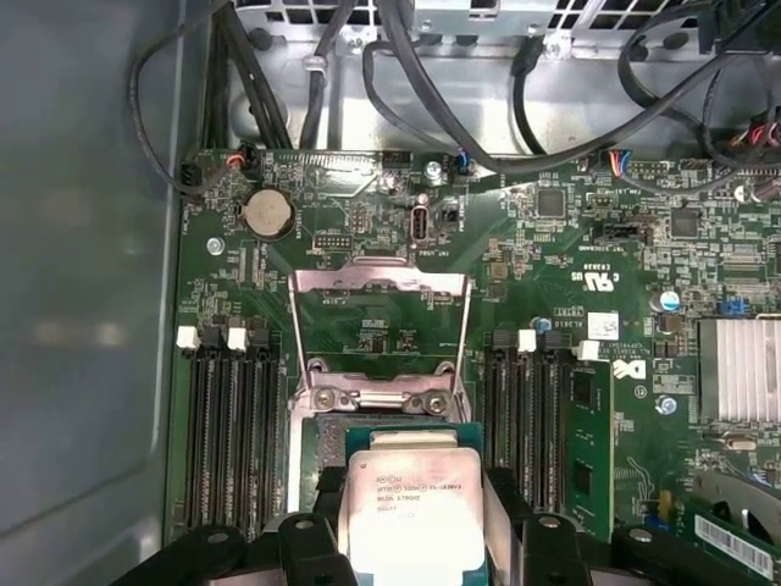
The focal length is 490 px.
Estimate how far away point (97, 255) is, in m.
0.158
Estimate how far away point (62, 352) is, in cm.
14.3
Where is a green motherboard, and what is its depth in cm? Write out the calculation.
Location: (574, 256)
Endpoints: (181, 346), (699, 346)
Span in pixels = 699 − 181 = 518 px
True span ≈ 21.5 cm
Distance = focal length × true span ÷ span in pixels = 490 × 21.5 ÷ 518 = 20.3 cm
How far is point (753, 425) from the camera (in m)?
0.200
